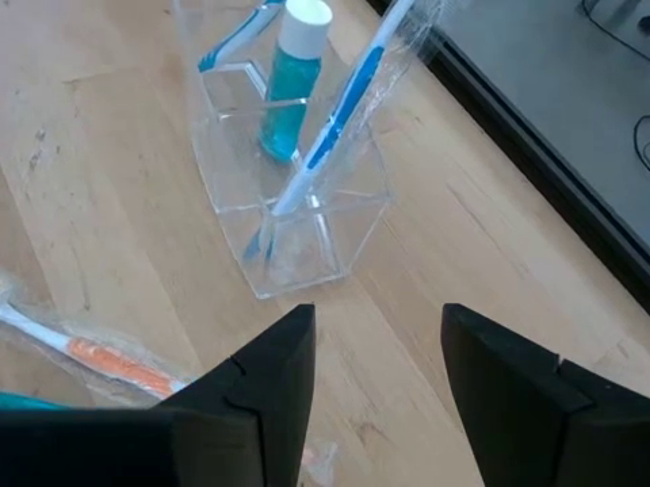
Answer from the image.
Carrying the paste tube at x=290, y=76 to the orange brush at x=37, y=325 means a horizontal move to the left in the frame.
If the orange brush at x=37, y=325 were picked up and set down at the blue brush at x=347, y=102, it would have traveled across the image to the right.
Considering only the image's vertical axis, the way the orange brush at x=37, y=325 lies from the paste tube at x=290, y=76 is down.
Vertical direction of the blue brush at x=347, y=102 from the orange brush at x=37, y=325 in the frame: up
